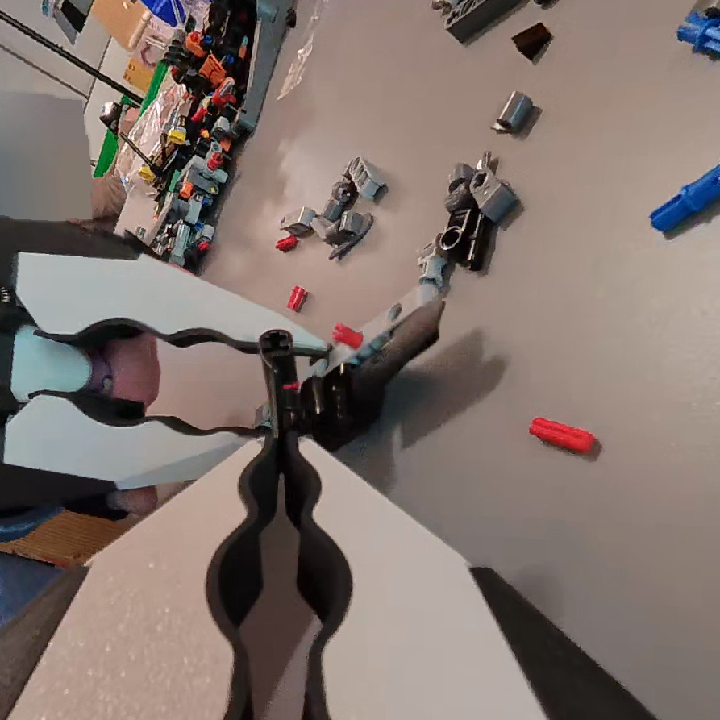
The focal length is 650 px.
So how far away from us is point column 429, row 570 in this picture?
It's roughly 0.092 metres from the lens.
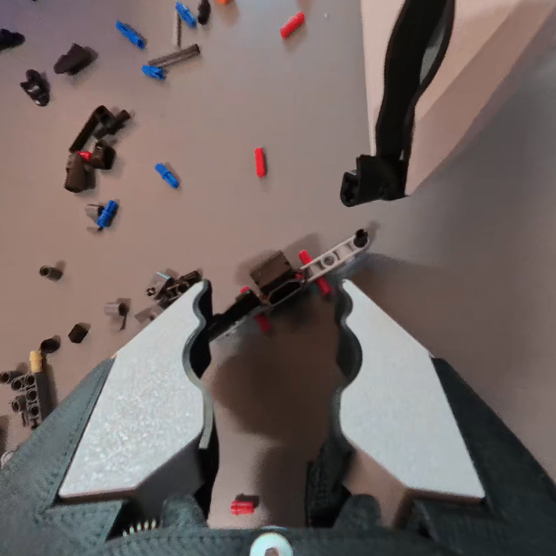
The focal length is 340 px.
So how far away from us is point column 41, row 9 in this picture?
It's roughly 0.258 metres from the lens.
